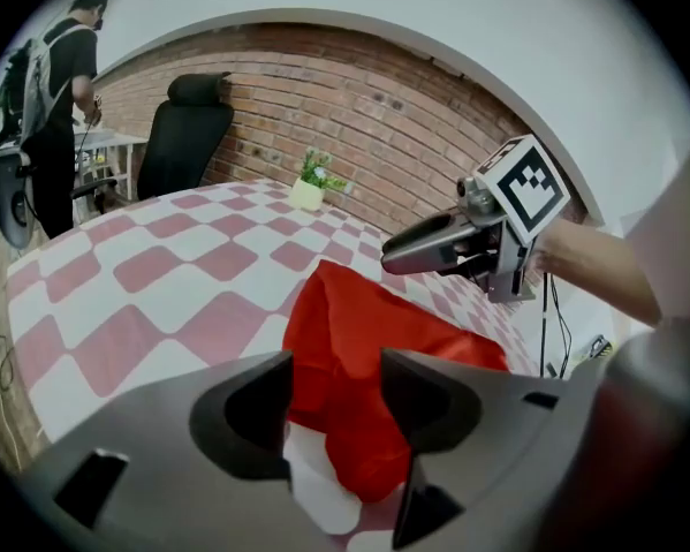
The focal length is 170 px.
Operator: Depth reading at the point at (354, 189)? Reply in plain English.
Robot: 24.2 in.
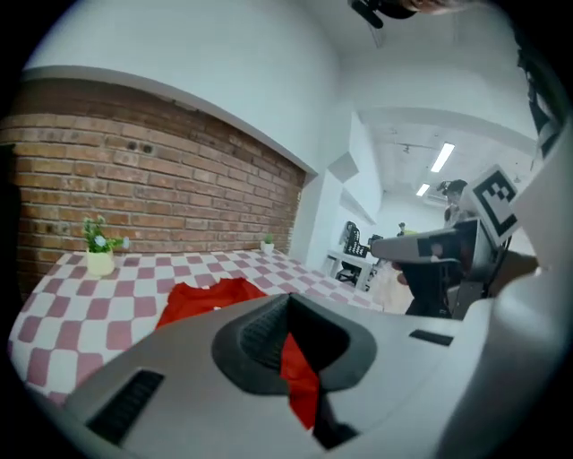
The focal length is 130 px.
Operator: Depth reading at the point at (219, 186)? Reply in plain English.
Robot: 25.4 in.
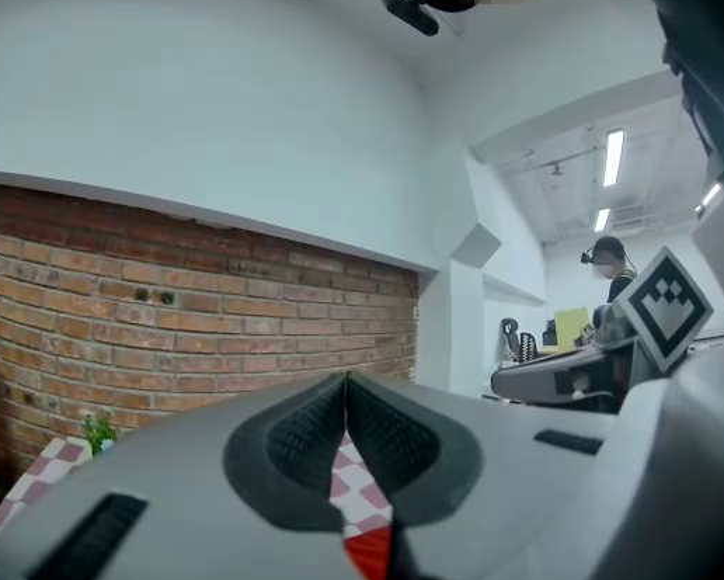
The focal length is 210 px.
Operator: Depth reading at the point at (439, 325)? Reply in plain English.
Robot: 39.9 in.
